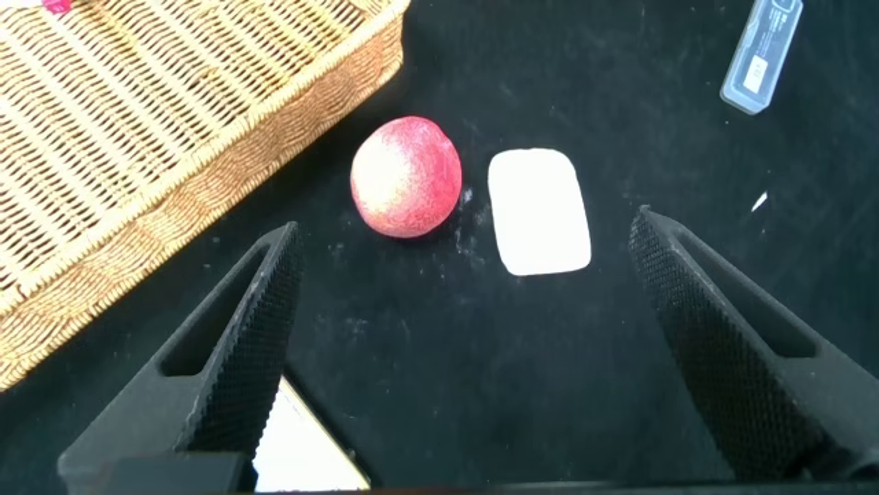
Hey, how wide's the white block at column 539, row 211? Tell me briefly.
Answer:
I'd put it at 64 millimetres.
Distance of the white block at column 539, row 211 from the lens? Tell me briefly.
Answer:
Close to 305 millimetres.
